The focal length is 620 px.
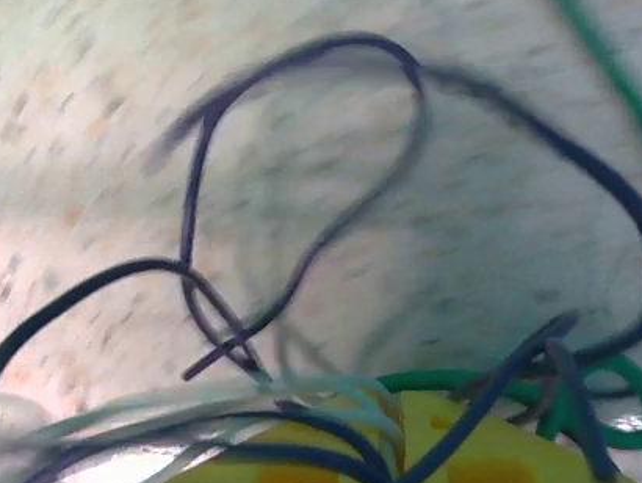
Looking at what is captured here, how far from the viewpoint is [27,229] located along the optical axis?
0.397 feet

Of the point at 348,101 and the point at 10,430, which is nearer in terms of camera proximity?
the point at 348,101

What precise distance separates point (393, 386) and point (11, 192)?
0.079 metres

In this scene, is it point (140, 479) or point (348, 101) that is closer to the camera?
point (348, 101)

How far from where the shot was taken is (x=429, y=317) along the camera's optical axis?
109 millimetres

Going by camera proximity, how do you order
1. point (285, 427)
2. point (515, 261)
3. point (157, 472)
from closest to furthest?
1. point (285, 427)
2. point (515, 261)
3. point (157, 472)

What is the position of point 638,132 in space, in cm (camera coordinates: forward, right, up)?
(9.6, 5.3, 1.8)

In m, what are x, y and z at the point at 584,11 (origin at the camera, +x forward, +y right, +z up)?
(0.094, 0.043, 0.038)

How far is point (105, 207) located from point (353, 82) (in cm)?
5.1

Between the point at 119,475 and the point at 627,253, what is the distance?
0.341ft

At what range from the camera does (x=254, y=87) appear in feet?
0.353

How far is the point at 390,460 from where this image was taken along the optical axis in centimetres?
7.2

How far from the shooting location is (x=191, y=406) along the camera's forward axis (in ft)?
0.397

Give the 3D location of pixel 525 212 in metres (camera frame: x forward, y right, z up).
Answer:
(0.102, 0.035, 0.005)

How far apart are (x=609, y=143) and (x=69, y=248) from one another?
99 mm

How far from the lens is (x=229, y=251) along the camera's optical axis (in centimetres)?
11.4

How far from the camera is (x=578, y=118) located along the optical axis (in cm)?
9.7

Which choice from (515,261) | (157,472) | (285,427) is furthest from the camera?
(157,472)

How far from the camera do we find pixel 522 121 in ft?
0.326

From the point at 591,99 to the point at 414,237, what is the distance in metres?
0.038

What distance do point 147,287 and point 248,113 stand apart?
0.123 feet

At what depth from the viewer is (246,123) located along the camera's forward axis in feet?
0.358

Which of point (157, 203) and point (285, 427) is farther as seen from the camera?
point (157, 203)
